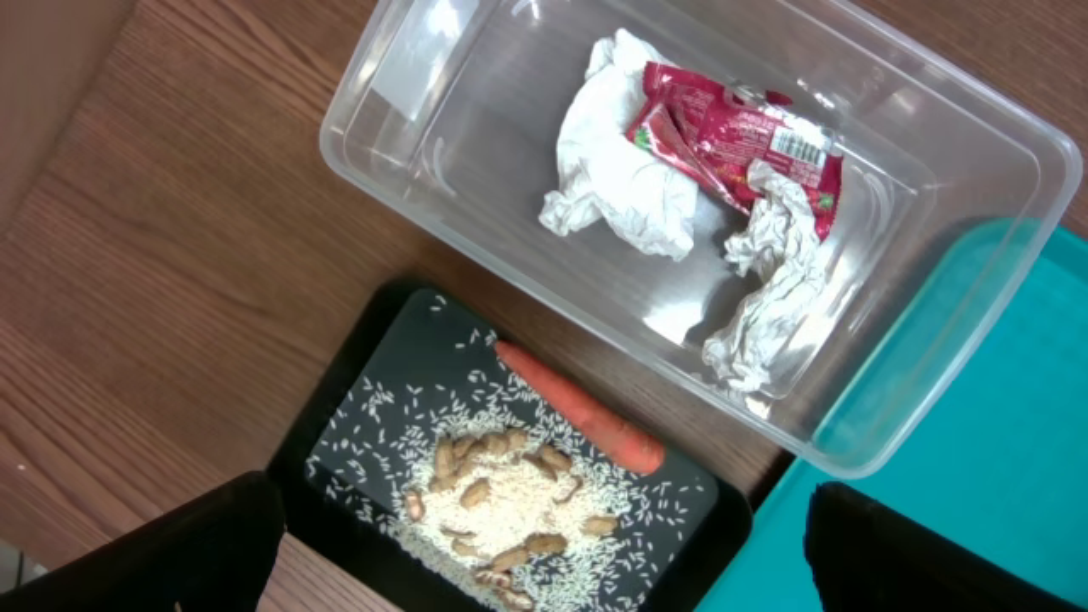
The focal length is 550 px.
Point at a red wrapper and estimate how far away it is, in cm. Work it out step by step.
Position in the image: (708, 128)
Edge pixels: (641, 112), (841, 180)
Apparent size = √((841 − 641)² + (180 − 112)²) = 211 px
Physical size ≈ 12.3 cm
Distance = focal length × physical size / apparent size = 550 × 12.3 / 211 = 32.1 cm
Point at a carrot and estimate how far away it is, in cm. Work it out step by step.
Position in the image: (624, 442)
Edge pixels: (504, 363), (658, 466)
Apparent size = √((658 − 504)² + (466 − 363)²) = 185 px
Physical size ≈ 11.7 cm
Distance = focal length × physical size / apparent size = 550 × 11.7 / 185 = 34.8 cm
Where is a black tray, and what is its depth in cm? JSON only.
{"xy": [417, 345], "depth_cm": 37.3}
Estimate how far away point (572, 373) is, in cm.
37.2
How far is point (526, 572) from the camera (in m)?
0.379
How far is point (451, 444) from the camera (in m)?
0.375
